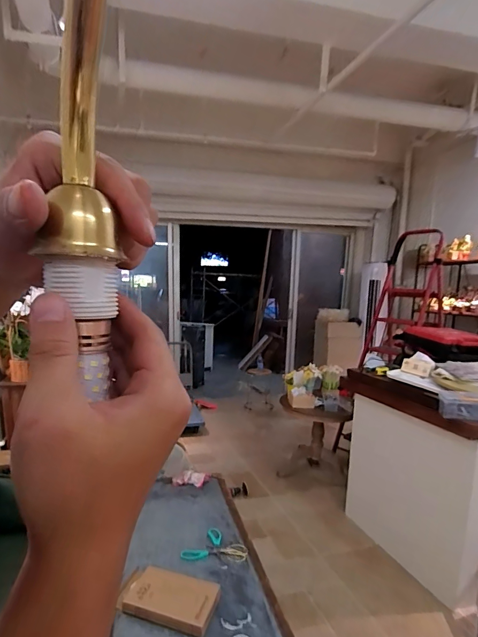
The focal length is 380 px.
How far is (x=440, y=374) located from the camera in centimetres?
184.6

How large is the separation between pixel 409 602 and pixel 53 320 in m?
2.031

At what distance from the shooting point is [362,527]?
2082 mm

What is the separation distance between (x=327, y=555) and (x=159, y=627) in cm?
121.9

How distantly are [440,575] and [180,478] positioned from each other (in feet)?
4.104

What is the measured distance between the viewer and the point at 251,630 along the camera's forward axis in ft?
2.941

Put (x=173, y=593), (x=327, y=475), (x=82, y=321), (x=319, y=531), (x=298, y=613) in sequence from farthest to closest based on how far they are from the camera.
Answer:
(x=327, y=475) > (x=319, y=531) > (x=298, y=613) > (x=173, y=593) > (x=82, y=321)

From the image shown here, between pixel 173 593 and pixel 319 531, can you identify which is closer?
pixel 173 593

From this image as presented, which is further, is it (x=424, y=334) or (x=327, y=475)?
(x=327, y=475)

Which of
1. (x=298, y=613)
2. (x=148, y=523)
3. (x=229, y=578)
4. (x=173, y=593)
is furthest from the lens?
(x=298, y=613)

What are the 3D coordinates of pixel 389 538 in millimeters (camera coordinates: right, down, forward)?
(783, 1163, 1938)

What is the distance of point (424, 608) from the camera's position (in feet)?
5.035

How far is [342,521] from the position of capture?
6.989ft

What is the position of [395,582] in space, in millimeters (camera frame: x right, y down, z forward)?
(709, 1217, 1669)

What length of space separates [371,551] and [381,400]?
76.7 centimetres

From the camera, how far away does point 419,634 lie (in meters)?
1.430

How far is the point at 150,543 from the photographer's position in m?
1.251

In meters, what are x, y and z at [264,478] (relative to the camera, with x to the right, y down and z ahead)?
(0.185, 1.208, 2.726)

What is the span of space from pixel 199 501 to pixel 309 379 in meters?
1.536

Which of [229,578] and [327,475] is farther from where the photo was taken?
[327,475]

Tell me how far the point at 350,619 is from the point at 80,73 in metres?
1.975

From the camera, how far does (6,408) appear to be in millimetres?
1726

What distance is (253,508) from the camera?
2.328m
